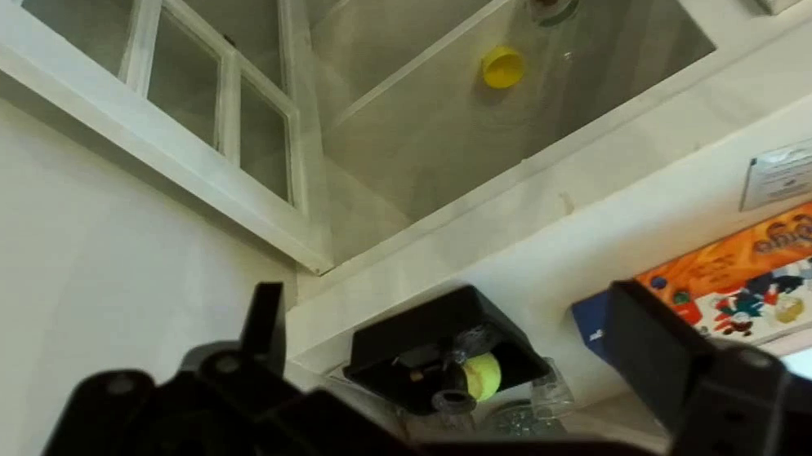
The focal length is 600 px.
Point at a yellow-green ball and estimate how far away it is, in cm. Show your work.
Position in the image: (483, 377)
Endpoints: (477, 355), (488, 399)
Size in pixels = sqrt((488 - 477)**2 + (399 - 355)**2) = 45 px
True size ~ 5.0 cm
Depth = focal length * true size / size in pixels = 600 * 5.0 / 45 = 66.7 cm
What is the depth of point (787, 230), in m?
0.53
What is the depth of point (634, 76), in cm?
77.3
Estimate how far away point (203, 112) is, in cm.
69.3
